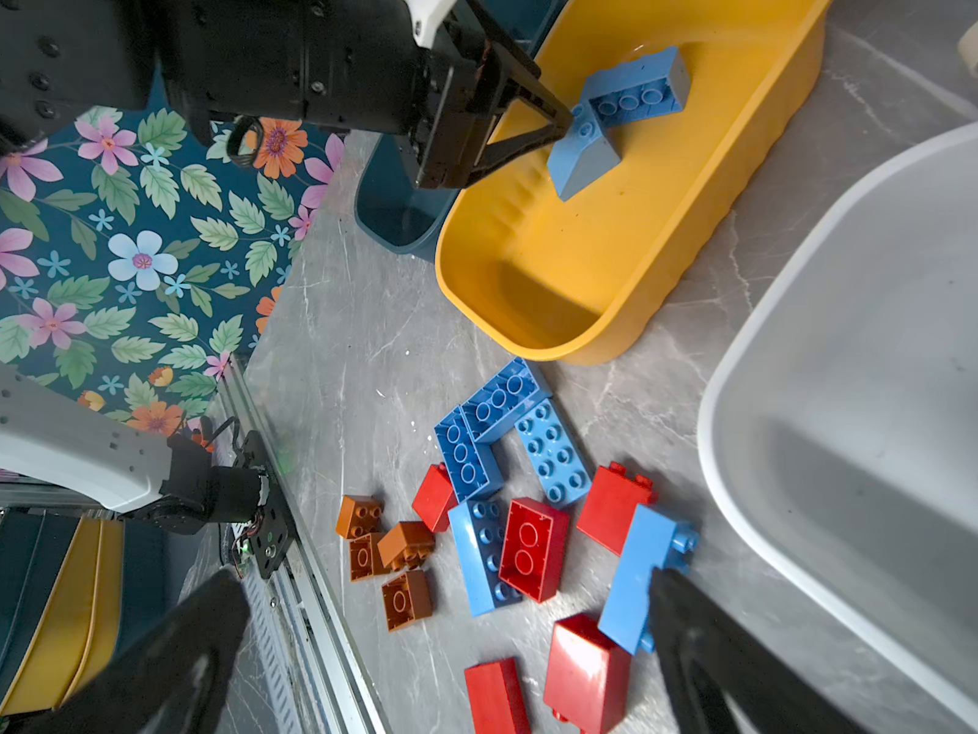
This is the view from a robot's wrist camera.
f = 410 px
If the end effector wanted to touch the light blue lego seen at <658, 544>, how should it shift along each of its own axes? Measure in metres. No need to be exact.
right by 0.11, down by 0.08 and forward by 0.08

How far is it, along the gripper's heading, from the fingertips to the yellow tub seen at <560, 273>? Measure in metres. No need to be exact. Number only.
0.24

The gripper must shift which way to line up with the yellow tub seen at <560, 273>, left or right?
right

